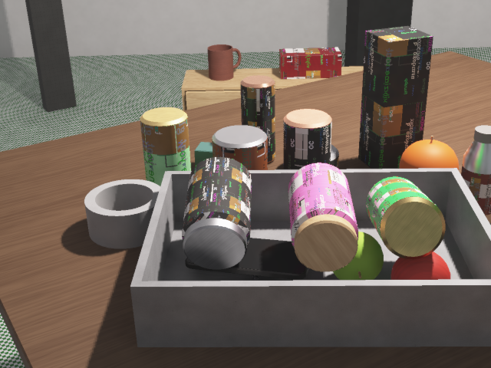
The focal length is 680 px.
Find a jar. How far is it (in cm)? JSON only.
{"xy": [322, 218], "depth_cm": 68.7}
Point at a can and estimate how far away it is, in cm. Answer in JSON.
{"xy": [405, 218], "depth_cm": 68.6}
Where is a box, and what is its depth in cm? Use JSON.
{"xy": [393, 93], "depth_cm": 97.8}
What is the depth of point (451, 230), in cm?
87.1
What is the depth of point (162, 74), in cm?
365.3
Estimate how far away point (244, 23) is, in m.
3.927
